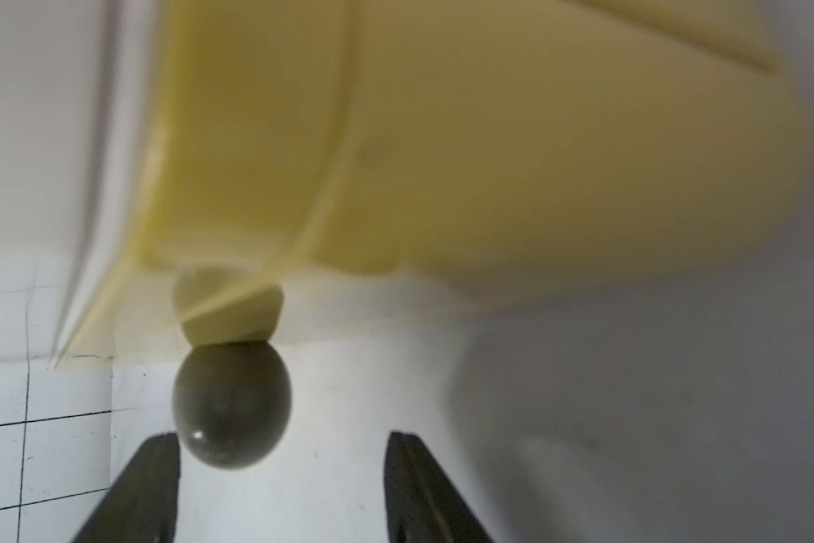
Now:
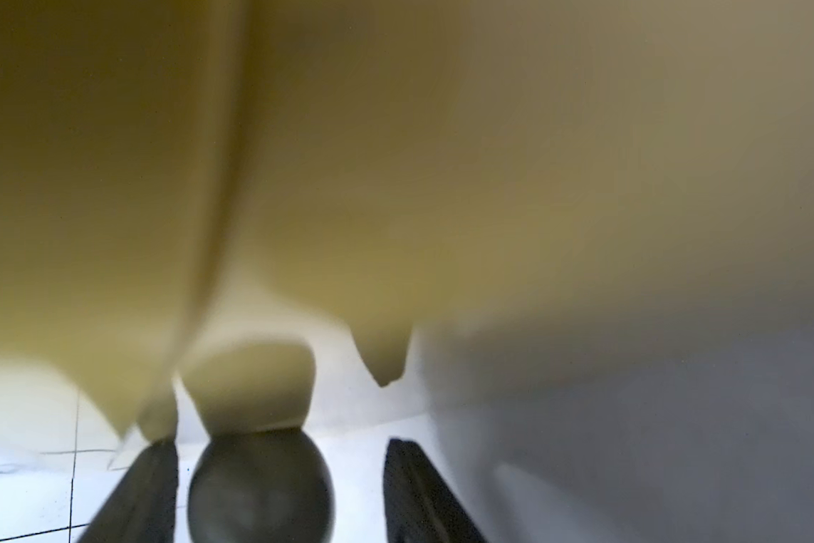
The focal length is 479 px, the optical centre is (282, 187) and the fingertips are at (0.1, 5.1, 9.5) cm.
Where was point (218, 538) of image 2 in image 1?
[195, 422]
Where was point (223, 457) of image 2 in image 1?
[202, 363]
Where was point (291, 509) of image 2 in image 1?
[255, 401]
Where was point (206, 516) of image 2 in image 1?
[186, 406]
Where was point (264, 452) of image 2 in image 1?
[235, 360]
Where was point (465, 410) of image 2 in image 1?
[423, 330]
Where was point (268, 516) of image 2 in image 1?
[237, 406]
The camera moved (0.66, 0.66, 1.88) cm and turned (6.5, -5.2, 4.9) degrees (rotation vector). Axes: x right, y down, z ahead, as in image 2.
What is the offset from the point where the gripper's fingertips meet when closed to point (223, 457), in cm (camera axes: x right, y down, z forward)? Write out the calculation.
Same point in image 1: (202, 363)
Lens distortion: small
With the camera's turn undone = (202, 363) rotated by (-6.5, 5.2, -4.9) degrees = (261, 430)
Parallax in x = 261 − 223 = 38 px
Pixels from centre = 261 − 282 = -21 px
Depth = (focal length × move right − pixels from centre × move ahead) ÷ parallax = (479 × 0.66 − (-21) × 1.88) ÷ 38 = (316.14 − (-39.48)) ÷ 38 = 355.62 ÷ 38 = 9.4 cm
Right of the camera ≈ -1.1 cm
Down from the camera ≈ 4.9 cm
From the fingertips = (right, down, depth) − fingertips = (-1.1, 4.9, 9.4) − (0.1, 5.1, 9.5) = (-1.2, -0.2, -0.1) cm
Would closing now pinch that exact spot? yes
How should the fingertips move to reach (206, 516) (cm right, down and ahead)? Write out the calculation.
Same point in image 1: (186, 406)
Lens distortion: small
With the camera's turn undone = (186, 406) rotated by (-6.5, 5.2, -4.9) degrees = (248, 478)
Parallax in x = 248 − 206 = 42 px
Pixels from centre = 248 − 282 = -34 px
Depth = (focal length × move right − pixels from centre × move ahead) ÷ parallax = (479 × 0.66 − (-34) × 1.88) ÷ 42 = (316.14 − (-63.92)) ÷ 42 = 380.06 ÷ 42 = 9.0 cm
Right of the camera ≈ -1.4 cm
Down from the camera ≈ 5.8 cm
From the fingertips = (right, down, depth) − fingertips = (-1.4, 5.8, 9.0) − (0.1, 5.1, 9.5) = (-1.5, 0.7, -0.5) cm
Would closing now pinch that exact spot? yes
